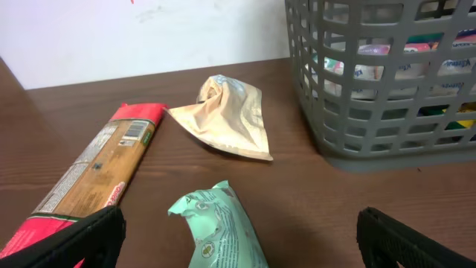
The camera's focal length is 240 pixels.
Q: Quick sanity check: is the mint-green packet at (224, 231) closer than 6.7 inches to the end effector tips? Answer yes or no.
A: Yes
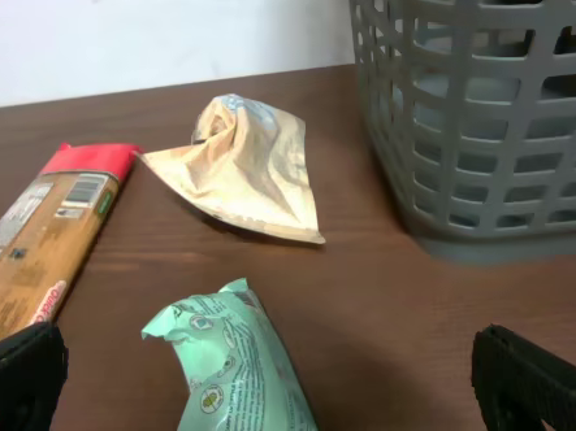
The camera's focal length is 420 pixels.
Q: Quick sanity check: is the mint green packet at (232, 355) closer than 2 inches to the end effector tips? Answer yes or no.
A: No
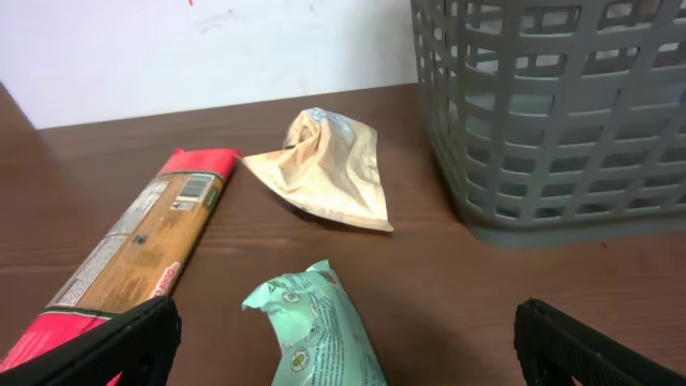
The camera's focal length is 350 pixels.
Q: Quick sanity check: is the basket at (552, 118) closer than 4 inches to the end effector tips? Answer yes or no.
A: No
